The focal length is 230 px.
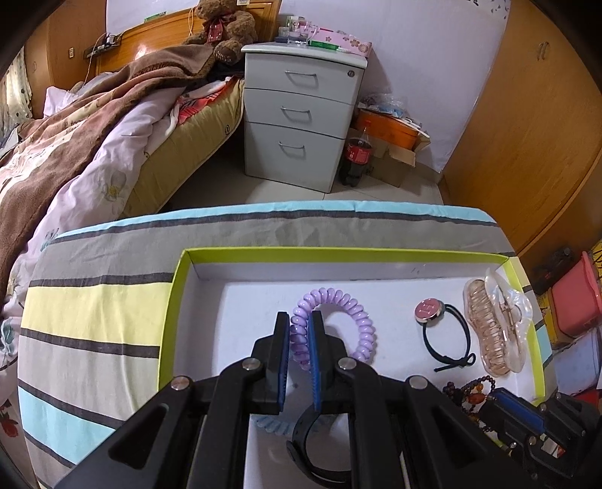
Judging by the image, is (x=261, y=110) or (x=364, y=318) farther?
(x=261, y=110)

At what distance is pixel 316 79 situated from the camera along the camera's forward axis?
1.874 ft

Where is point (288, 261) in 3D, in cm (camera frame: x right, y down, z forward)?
(-0.5, 0.2, 13.7)

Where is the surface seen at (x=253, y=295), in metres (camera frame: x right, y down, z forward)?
(-0.028, 0.023, 0.144)

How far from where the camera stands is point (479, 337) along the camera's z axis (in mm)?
138

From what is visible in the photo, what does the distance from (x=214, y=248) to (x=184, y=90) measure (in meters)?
0.758

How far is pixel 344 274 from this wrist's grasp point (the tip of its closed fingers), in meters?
0.045

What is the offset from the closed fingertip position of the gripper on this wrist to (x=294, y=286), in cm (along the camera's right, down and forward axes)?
(-0.2, -1.7, 2.0)

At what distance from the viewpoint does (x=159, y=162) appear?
0.468 metres

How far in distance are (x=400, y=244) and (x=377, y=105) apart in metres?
1.036

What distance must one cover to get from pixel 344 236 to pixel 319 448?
0.496 ft

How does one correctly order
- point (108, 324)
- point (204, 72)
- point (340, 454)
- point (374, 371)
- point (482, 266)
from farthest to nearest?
point (204, 72), point (482, 266), point (108, 324), point (340, 454), point (374, 371)

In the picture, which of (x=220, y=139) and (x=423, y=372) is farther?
(x=220, y=139)

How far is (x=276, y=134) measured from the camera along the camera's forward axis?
77.4cm

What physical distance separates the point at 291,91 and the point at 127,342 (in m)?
0.799

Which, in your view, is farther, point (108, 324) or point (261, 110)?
point (261, 110)

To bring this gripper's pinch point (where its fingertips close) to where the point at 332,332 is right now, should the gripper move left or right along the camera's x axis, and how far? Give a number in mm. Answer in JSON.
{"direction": "right", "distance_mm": 21}

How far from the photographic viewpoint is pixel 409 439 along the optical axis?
4.7 cm

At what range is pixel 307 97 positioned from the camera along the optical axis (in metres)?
0.630

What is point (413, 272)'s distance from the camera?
0.521 ft

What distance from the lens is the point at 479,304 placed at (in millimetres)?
137

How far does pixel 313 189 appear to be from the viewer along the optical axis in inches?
37.95

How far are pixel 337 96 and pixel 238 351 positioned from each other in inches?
30.38

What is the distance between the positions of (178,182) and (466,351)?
694 mm

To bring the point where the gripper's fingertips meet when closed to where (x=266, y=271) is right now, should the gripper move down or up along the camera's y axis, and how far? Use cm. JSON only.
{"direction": "up", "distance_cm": 2.7}

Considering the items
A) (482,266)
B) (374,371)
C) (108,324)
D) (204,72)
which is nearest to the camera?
(374,371)

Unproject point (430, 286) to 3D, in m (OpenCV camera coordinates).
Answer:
(0.107, 0.022, 0.164)
